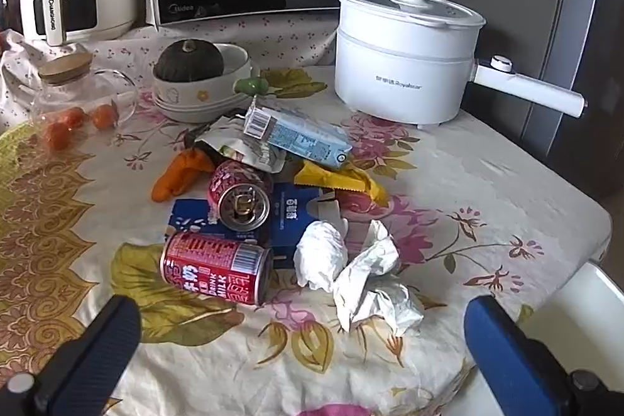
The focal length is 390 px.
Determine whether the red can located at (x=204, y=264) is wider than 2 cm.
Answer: Yes.
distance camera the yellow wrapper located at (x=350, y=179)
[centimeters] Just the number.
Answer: 41.1
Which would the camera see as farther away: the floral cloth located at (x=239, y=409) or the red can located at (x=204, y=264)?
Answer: red can
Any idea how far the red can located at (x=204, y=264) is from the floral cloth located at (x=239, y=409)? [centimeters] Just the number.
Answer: 11.6
